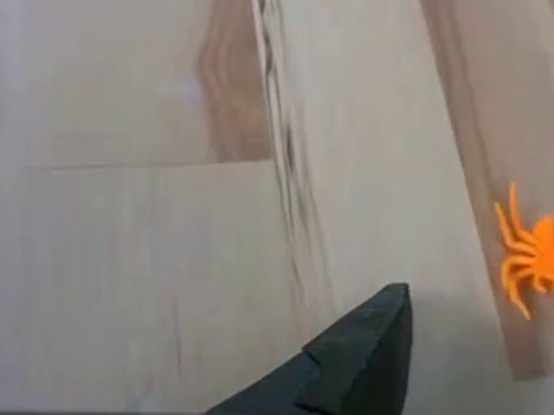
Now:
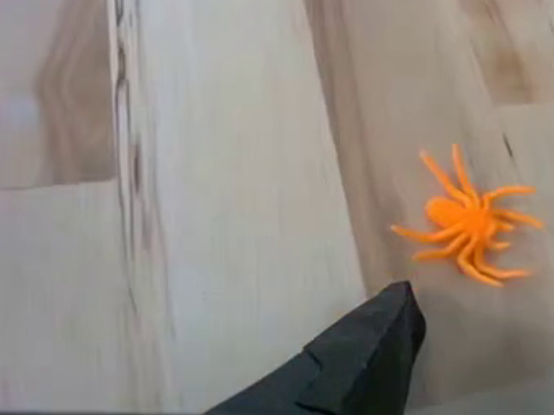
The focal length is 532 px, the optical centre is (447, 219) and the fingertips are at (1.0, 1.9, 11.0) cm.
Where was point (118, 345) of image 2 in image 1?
[285, 314]
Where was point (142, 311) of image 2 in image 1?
[305, 284]
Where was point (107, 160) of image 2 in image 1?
[263, 140]
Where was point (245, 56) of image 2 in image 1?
[374, 51]
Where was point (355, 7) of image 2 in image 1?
[465, 12]
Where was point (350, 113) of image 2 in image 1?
[467, 111]
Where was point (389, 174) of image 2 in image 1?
[503, 168]
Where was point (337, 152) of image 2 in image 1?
[458, 147]
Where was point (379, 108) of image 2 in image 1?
[491, 107]
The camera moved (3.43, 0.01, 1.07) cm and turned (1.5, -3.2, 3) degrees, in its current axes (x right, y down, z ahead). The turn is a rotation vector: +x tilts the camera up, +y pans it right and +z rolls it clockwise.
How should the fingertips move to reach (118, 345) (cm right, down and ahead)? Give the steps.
Match in image 1: (285, 314)
Lens distortion: small
With the camera's turn undone = (285, 314) rotated by (-1.5, 3.2, -3) degrees = (322, 334)
Shift in x = 322 − 118 = 204 px
Pixels from centre = 322 − 447 = -125 px
Depth = (focal length × move right − pixels from centre × move ahead) / shift = (532 × 3.43 − (-125) × 1.07) / 204 = (1824.76 − (-133.75)) / 204 = 1958.51 / 204 = 9.6 cm
Right of the camera = (x − centre x) × depth / focal length = (118 − 447) × 9.6 / 532 = -5.9 cm
Down from the camera = (y − centre y) × depth / focal length = (345 − 219) × 9.6 / 532 = 2.3 cm
Offset = (right, down, depth) − fingertips = (-5.9, 2.3, 9.6) − (1.0, 1.9, 11.0) = (-6.9, 0.4, -1.4) cm
Between the fingers? no
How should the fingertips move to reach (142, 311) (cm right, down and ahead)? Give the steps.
Match in image 1: (305, 284)
Lens distortion: small
With the camera's turn undone = (305, 284) rotated by (-1.5, 3.2, -3) degrees = (340, 304)
Shift in x = 340 − 142 = 198 px
Pixels from centre = 340 − 447 = -107 px
Depth = (focal length × move right − pixels from centre × move ahead) / shift = (532 × 3.43 − (-107) × 1.07) / 198 = (1824.76 − (-114.49)) / 198 = 1939.25 / 198 = 9.8 cm
Right of the camera = (x − centre x) × depth / focal length = (142 − 447) × 9.8 / 532 = -5.6 cm
Down from the camera = (y − centre y) × depth / focal length = (311 − 219) × 9.8 / 532 = 1.7 cm
Offset = (right, down, depth) − fingertips = (-5.6, 1.7, 9.8) − (1.0, 1.9, 11.0) = (-6.6, -0.2, -1.2) cm
Between the fingers? no
